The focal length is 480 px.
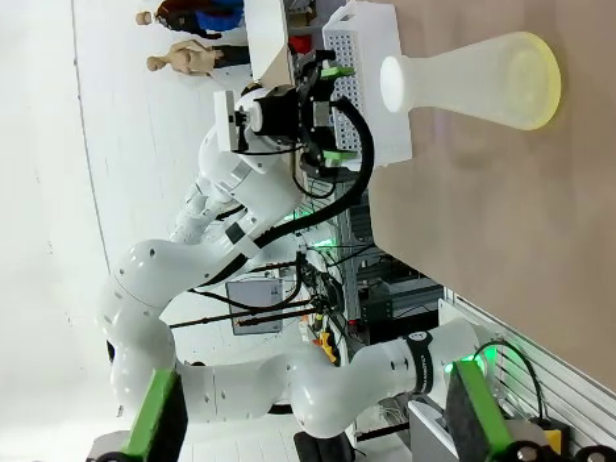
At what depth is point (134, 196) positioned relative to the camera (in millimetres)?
4313

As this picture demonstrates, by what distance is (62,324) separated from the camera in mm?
4208

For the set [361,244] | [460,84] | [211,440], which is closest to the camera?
[460,84]

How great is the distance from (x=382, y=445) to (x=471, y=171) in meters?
2.689

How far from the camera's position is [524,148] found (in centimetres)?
49.2

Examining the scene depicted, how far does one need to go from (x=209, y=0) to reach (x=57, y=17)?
1.539 m

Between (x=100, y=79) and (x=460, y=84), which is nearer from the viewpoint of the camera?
(x=460, y=84)

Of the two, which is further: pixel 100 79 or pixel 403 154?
pixel 100 79

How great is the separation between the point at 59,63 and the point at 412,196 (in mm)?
4270

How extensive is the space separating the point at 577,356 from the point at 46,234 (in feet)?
14.966

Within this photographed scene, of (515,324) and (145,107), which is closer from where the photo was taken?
(515,324)

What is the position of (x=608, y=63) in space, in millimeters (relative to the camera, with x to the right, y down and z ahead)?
(262, -148, 341)

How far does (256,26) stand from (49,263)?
3.157 meters

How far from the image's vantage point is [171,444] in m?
0.116

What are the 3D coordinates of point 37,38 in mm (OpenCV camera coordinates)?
(-2562, -1865, 3800)

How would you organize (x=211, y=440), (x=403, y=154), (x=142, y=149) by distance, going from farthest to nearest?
(x=142, y=149) → (x=211, y=440) → (x=403, y=154)

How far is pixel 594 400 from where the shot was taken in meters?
0.575

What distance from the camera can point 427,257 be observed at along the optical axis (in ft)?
2.624

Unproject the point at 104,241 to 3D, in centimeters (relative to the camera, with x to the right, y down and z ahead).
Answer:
(-193.1, 8.9, 426.6)

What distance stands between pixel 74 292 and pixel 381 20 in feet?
14.187

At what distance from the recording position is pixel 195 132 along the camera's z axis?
14.568 feet

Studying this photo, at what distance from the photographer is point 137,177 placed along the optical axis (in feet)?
14.094

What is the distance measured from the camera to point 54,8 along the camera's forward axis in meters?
3.806
